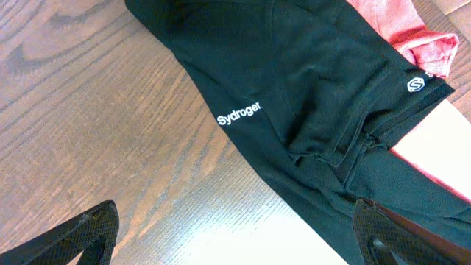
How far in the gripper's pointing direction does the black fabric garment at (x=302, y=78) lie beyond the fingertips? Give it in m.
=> 0.226 m
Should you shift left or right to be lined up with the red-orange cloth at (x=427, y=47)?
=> right
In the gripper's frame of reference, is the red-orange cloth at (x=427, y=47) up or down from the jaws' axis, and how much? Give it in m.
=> up by 0.045 m
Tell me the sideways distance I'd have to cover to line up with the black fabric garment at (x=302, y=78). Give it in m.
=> right by 0.084 m
